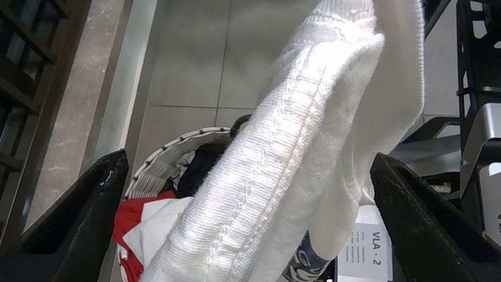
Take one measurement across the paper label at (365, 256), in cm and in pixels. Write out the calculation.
Real size ≈ 9.6 cm
Edge pixels: (364, 277), (368, 224)
Size in pixels = sqrt((368 - 364)^2 + (277 - 224)^2) = 53 px
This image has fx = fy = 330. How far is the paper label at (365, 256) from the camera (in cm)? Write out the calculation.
Distance = focal length * real size / size in pixels = 330 * 9.6 / 53 = 59.8 cm
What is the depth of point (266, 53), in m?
1.06
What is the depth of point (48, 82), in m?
0.72
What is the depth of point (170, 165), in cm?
67.6
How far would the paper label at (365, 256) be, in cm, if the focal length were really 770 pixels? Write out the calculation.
Distance = focal length * real size / size in pixels = 770 * 9.6 / 53 = 139.5 cm
